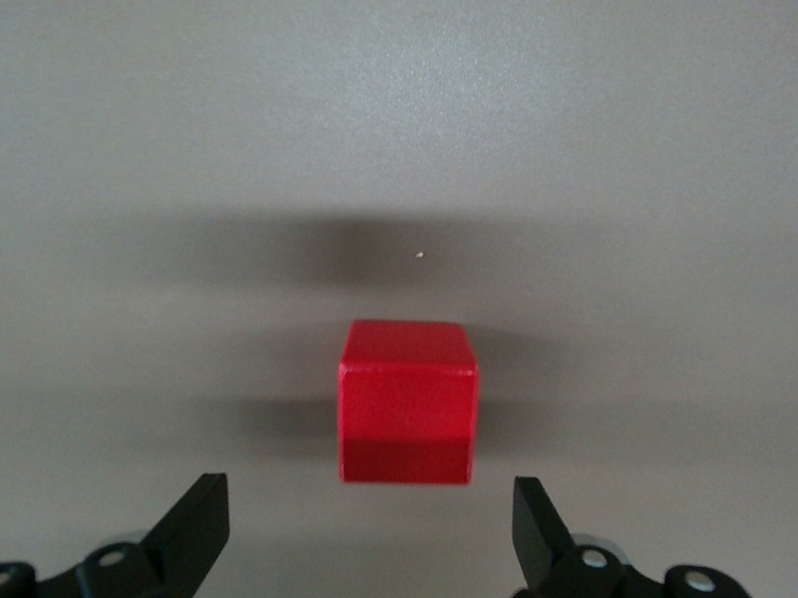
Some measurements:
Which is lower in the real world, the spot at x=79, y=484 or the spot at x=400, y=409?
the spot at x=79, y=484
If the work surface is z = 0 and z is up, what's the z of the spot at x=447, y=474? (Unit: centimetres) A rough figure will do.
5 cm
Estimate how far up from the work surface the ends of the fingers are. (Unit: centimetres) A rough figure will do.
6 cm
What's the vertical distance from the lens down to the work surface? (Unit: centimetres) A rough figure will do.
20 cm
